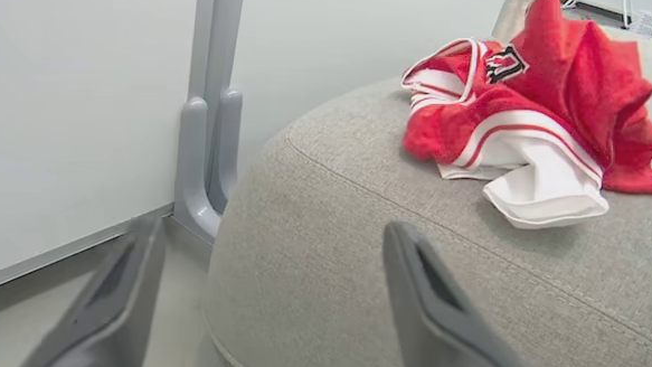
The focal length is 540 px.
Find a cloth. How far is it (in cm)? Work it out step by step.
Location: (527, 121)
Edge pixels: (505, 45), (564, 224)
Size in pixels = √((564 - 505)² + (224 - 45)²) = 188 px
Actual size ≈ 12.7 cm
Distance from the camera = focal length × actual size / size in pixels = 540 × 12.7 / 188 = 36.5 cm
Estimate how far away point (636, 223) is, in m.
0.363
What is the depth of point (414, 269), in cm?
9.2
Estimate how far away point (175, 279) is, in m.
0.756
